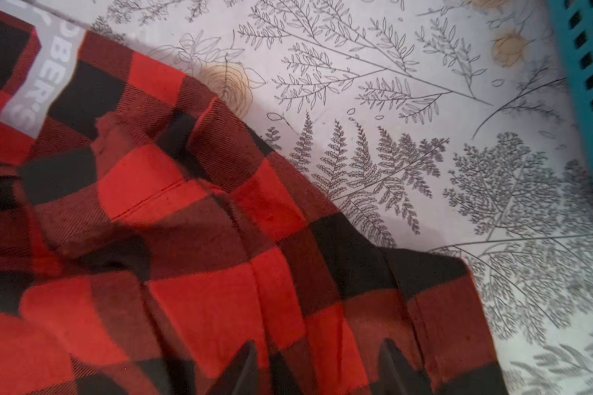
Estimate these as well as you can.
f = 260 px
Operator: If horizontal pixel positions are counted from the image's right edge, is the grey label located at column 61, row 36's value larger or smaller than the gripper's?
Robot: larger
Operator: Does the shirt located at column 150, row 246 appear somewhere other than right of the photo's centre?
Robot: yes
